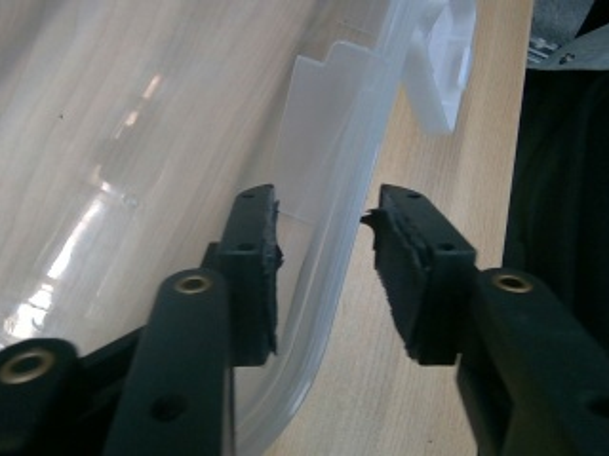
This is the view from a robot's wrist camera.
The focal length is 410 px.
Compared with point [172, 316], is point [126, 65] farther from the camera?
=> yes
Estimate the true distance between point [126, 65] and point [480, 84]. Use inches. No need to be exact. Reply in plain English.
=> Straight line: 8 inches.
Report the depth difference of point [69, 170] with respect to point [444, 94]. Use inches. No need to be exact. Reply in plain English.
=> Estimated 1 inch.
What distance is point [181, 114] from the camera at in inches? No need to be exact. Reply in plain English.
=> I'd estimate 8 inches.
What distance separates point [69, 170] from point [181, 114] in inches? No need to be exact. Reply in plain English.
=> About 2 inches apart.
